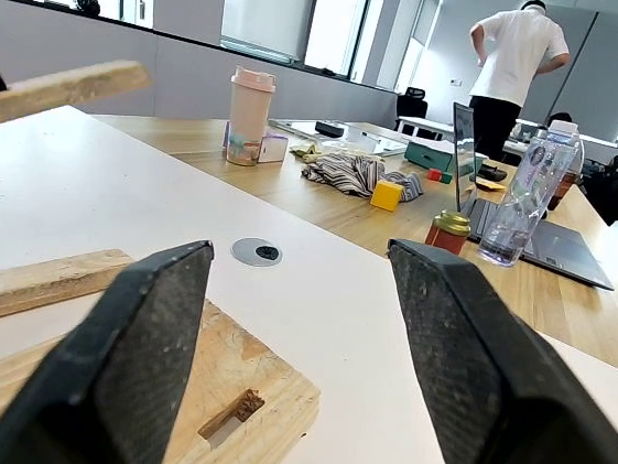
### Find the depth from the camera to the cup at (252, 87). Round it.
66 centimetres

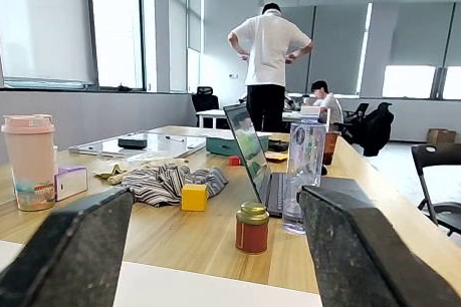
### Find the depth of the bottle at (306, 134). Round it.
52 centimetres

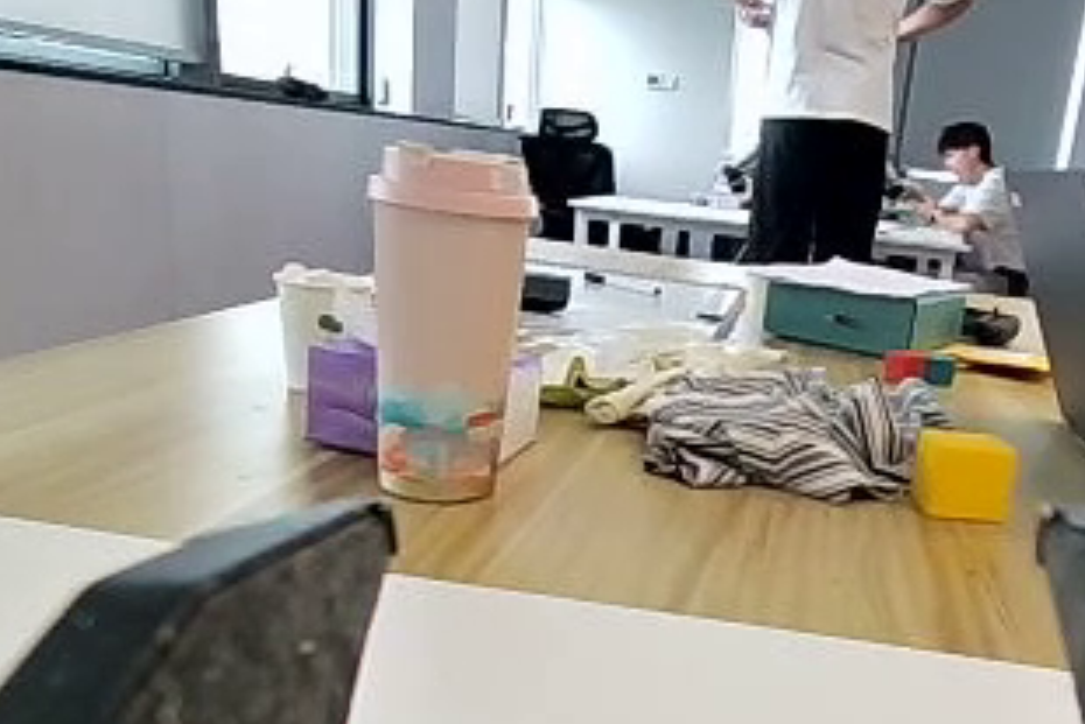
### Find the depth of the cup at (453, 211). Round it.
49 centimetres

